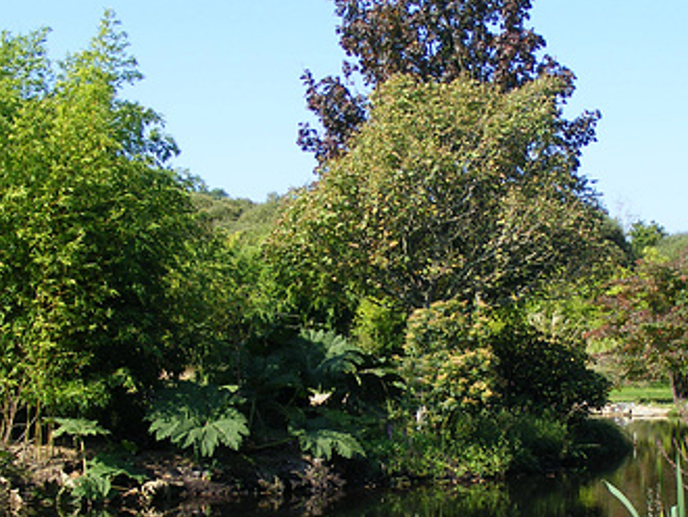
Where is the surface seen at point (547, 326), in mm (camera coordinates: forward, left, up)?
(19813, -4023, -1331)

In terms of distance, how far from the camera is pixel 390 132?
48.4 ft

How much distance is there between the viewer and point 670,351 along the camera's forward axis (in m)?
21.8

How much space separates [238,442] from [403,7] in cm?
1108

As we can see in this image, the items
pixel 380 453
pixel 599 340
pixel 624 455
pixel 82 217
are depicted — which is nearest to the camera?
pixel 82 217

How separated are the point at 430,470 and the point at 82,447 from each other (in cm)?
463

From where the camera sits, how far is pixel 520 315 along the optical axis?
16.9 m

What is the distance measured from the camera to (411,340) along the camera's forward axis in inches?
547

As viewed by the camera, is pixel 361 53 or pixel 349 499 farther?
pixel 361 53

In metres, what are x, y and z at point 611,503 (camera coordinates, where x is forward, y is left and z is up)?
(11.76, -3.21, -2.93)

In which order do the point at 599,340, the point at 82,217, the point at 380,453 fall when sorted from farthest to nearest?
1. the point at 599,340
2. the point at 380,453
3. the point at 82,217

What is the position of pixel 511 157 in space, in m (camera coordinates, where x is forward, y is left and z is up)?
(15.29, -2.53, 1.51)

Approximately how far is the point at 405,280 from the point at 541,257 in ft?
6.91

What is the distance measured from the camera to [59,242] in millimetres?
11055

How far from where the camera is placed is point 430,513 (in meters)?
10.9

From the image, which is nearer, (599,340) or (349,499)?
(349,499)

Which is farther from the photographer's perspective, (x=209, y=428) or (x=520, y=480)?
(x=520, y=480)

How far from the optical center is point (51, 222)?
36.5 ft

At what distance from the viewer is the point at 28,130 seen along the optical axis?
36.1 feet

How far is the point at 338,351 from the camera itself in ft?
46.4

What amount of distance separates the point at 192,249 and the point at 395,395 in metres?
4.32

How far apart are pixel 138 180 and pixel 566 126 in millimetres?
9965

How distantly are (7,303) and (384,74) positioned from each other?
1045 cm
